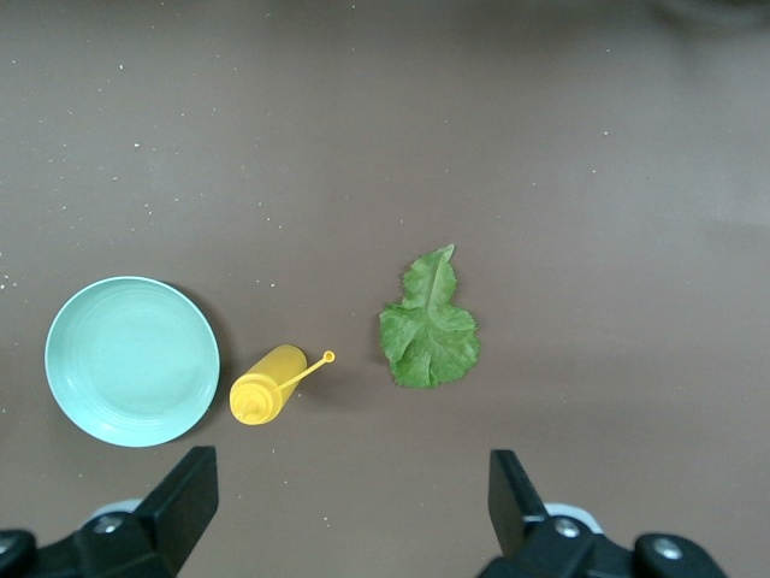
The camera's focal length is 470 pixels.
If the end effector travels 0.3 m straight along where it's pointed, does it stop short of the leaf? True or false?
true

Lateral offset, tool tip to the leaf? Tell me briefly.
0.060 m to the right, more or less.

